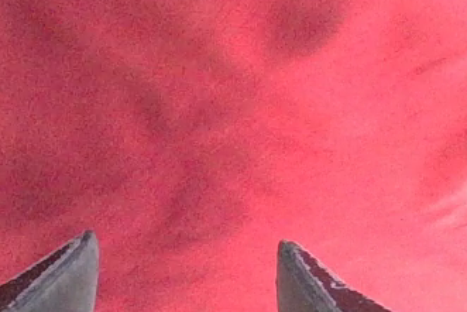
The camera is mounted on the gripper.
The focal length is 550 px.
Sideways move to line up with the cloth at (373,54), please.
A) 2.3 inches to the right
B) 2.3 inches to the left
A) 2.3 inches to the right
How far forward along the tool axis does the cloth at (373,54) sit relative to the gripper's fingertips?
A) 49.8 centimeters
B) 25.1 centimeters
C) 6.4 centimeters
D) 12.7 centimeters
C) 6.4 centimeters
